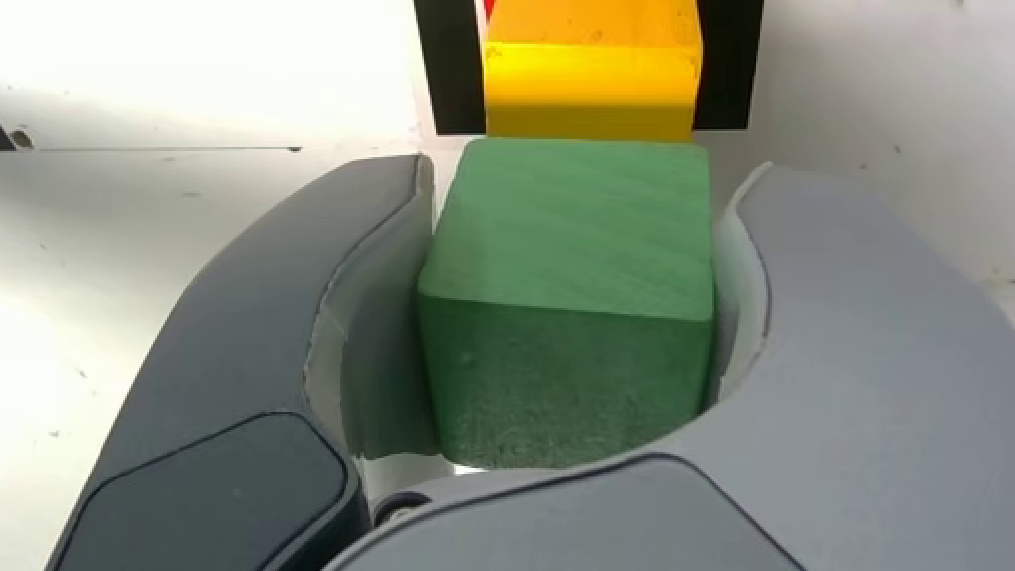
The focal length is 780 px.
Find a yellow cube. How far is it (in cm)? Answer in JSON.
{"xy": [594, 44], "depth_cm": 14.2}
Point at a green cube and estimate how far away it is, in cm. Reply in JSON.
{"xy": [546, 279], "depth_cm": 10.4}
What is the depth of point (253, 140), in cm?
27.6
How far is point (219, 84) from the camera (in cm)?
26.3
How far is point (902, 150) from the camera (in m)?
0.23
